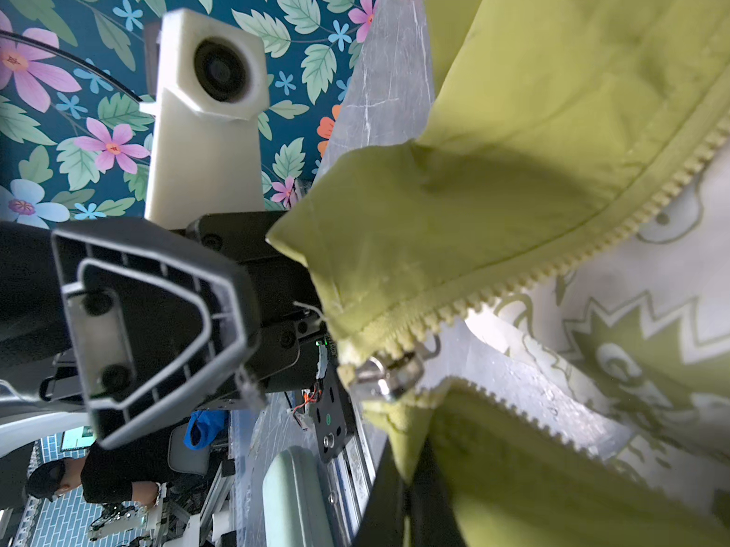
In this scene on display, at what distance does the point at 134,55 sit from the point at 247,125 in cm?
39.3

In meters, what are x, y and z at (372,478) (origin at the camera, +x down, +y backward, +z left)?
(0.166, -0.279, -0.008)

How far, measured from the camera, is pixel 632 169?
80 mm

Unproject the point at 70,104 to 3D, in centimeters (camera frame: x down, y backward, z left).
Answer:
(-19.9, -43.4, 36.3)

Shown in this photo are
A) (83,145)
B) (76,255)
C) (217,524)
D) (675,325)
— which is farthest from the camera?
(217,524)

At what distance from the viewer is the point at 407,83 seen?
0.966 feet

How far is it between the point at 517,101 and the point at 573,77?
0.019 metres

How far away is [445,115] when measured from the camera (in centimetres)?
13.4

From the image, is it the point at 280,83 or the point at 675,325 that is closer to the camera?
the point at 675,325

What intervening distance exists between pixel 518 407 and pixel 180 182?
194 mm

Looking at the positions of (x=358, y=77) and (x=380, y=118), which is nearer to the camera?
(x=380, y=118)

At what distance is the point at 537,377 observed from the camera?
0.156 meters

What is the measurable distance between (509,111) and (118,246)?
132 millimetres

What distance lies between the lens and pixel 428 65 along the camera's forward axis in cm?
26.9

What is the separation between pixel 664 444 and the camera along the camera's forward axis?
0.356ft

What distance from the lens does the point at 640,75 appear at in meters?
0.077

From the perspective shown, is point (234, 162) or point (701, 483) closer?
point (701, 483)

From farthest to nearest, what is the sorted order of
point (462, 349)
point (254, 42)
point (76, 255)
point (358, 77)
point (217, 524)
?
point (217, 524), point (358, 77), point (462, 349), point (254, 42), point (76, 255)

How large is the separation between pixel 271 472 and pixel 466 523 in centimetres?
34.5

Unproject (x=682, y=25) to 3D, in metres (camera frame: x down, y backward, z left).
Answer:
(-0.062, -0.071, -0.084)

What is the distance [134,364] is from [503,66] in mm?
161

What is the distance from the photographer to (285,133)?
0.520m

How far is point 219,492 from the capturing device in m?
0.755
